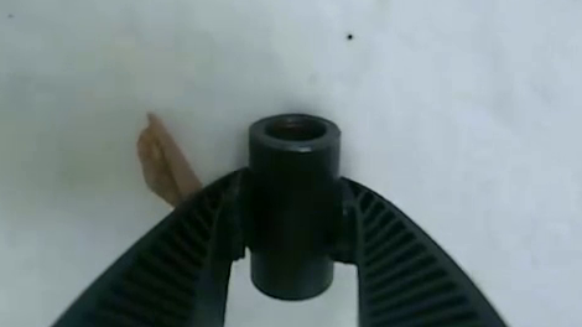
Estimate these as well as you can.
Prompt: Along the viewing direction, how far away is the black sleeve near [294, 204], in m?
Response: ~0.107 metres

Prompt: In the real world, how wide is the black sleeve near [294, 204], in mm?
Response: ~17 millimetres

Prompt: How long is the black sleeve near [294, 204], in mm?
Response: ~39 millimetres

